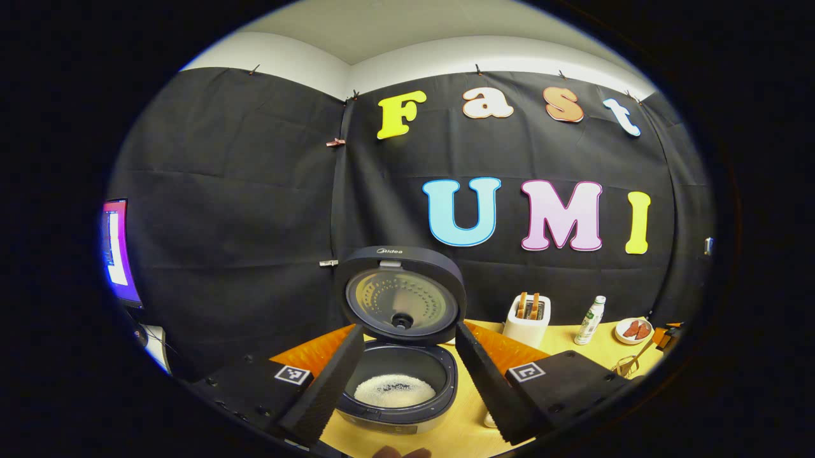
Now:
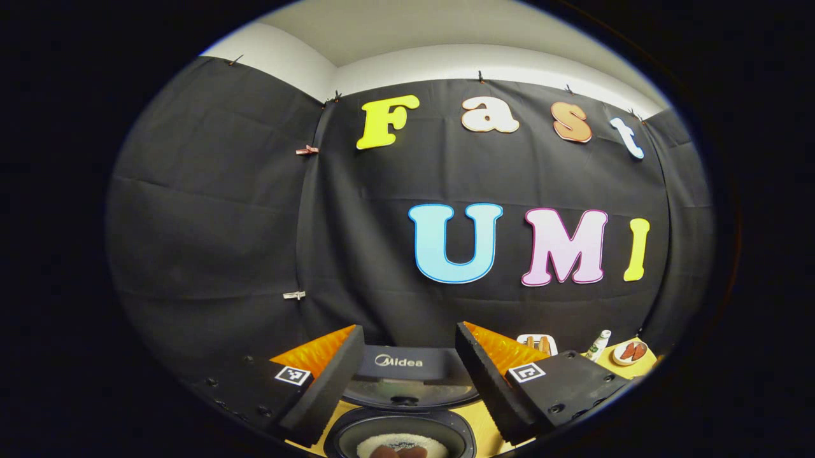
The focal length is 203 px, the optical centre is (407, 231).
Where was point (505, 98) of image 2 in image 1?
[500, 87]
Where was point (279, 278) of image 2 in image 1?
[316, 248]
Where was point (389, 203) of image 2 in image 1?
[407, 181]
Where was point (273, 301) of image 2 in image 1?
[311, 267]
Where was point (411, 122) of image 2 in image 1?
[420, 114]
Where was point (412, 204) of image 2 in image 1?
[425, 181]
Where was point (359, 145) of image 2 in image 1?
[379, 135]
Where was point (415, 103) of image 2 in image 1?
[423, 97]
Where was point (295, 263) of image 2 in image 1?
[330, 235]
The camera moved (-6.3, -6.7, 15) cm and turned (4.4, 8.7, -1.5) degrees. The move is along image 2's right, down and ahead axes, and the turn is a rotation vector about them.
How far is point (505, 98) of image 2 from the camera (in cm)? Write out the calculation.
Match in image 1: (500, 87)
Lens distortion: too large to triangulate
Estimated depth: about 61.2 cm
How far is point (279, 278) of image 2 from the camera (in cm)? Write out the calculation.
Match in image 1: (316, 248)
Lens distortion: too large to triangulate
Estimated depth: about 68.5 cm
